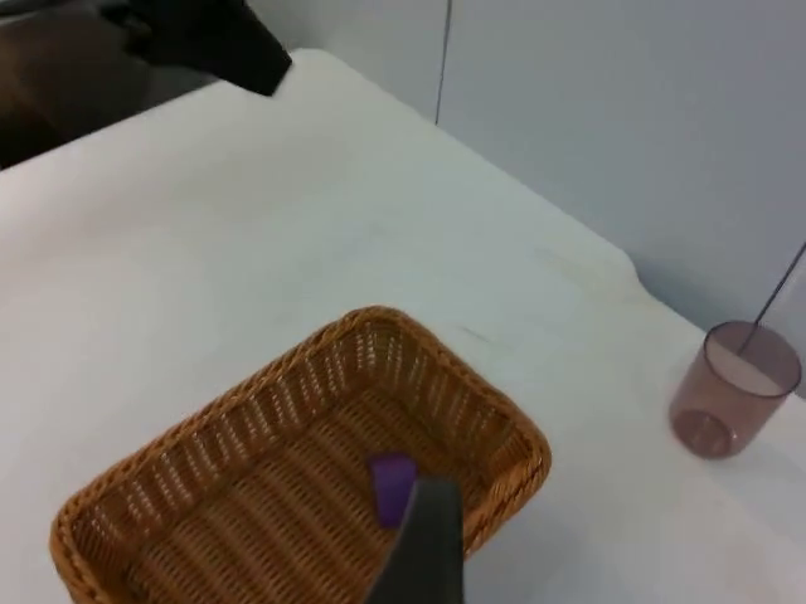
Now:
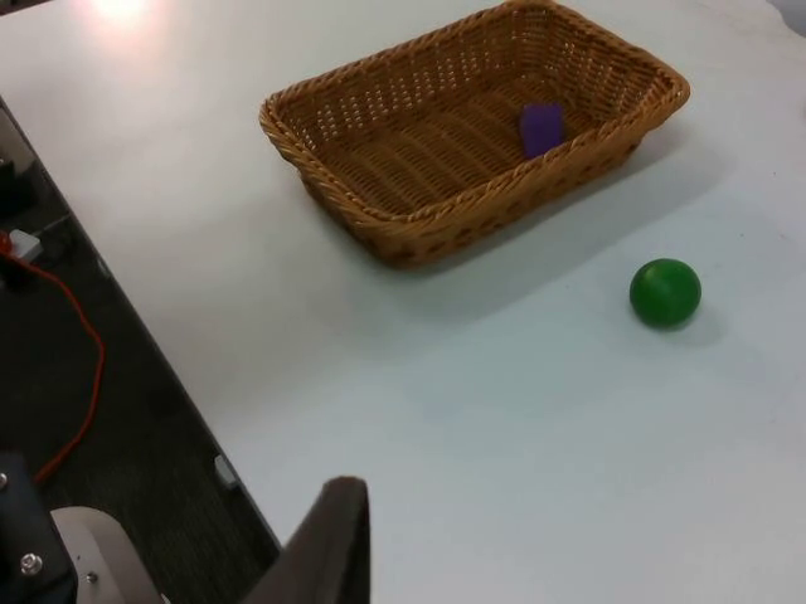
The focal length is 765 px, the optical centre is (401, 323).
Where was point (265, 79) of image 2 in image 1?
[66, 398]
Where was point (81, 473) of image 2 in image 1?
out of view
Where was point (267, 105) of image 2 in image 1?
[59, 523]
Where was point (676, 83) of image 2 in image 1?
[536, 447]
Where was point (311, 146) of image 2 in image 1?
[122, 536]
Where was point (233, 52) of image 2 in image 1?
[26, 352]
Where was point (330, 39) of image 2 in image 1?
[147, 324]
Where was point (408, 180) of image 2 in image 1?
[244, 574]
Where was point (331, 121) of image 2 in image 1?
[146, 501]
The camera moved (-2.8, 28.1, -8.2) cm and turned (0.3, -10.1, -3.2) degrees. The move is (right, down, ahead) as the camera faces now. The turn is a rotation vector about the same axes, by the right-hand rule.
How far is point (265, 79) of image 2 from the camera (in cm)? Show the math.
Same point in image 1: (66, 398)
Lens distortion: small
Corrected for the turn = (66, 398) rotated by (-0.3, 10.1, 3.2) degrees = (213, 383)
Disparity in y = 383 - 79 = 304 px
Pixels from centre = 383 - 323 = 60 px
Depth = (focal length * move down - pixels from centre * move ahead) / disparity = (765 * 28.1 - 60 * (-8.2)) / 304 = (21496.5 - (-492)) / 304 = 21988.5 / 304 = 72.3 cm
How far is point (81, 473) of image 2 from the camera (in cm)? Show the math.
Same point in image 1: out of view, so can't triangulate
Depth by eye ≈ 130.7 cm
